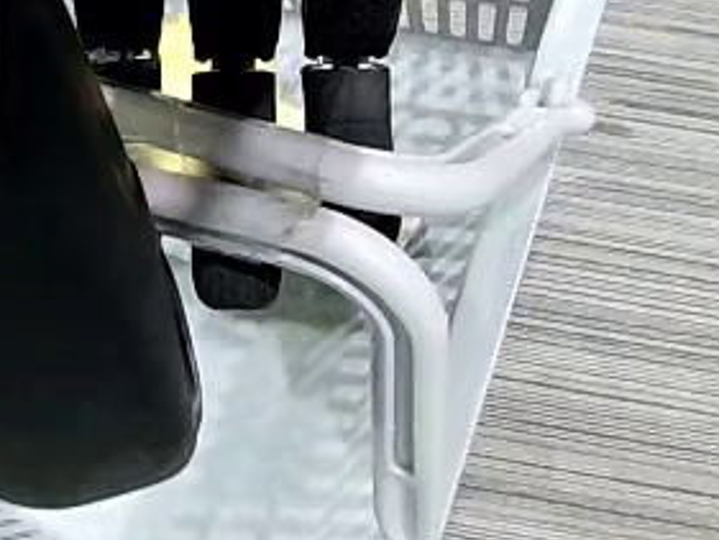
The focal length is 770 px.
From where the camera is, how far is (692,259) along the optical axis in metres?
0.793

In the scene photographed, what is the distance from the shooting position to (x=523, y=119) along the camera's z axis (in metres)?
0.182

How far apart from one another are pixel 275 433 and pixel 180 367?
0.324 metres

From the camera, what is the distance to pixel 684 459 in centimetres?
71.4

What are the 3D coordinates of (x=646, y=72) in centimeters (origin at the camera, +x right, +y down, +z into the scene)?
(29.0, -21.0, 87.3)

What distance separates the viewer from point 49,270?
0.064 metres

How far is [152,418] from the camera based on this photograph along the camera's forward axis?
8.9 cm

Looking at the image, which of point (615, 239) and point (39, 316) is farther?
point (615, 239)

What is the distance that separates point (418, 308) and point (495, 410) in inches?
22.15

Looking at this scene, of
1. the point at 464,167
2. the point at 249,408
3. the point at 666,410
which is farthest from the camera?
the point at 666,410

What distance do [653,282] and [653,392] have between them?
102mm

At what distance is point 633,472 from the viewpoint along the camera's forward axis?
0.699 meters

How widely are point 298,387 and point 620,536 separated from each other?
0.359 m

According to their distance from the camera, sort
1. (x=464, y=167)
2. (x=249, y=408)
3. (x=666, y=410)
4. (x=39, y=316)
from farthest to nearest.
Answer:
(x=666, y=410) > (x=249, y=408) > (x=464, y=167) > (x=39, y=316)

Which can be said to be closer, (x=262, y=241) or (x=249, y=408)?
(x=262, y=241)

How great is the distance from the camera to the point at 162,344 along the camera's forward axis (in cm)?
8.4

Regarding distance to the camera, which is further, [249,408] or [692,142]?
[692,142]

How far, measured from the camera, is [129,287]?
0.074 m

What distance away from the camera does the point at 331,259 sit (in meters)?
0.122

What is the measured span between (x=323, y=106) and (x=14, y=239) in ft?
0.329

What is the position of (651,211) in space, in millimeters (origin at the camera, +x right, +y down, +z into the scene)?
(264, -61, 805)

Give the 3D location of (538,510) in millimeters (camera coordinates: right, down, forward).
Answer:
(128, 178, 667)

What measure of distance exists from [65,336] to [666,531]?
690 mm
